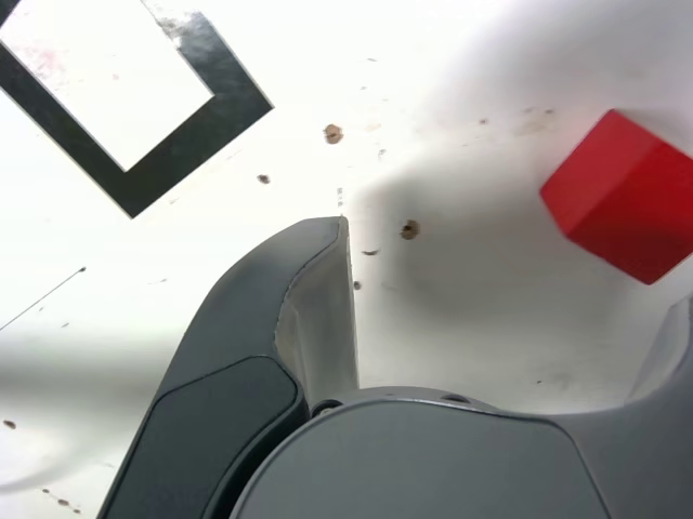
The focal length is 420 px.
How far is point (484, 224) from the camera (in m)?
0.190
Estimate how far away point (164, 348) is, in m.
0.263
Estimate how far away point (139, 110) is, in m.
0.183
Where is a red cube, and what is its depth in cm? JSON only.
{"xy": [629, 196], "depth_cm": 13.5}
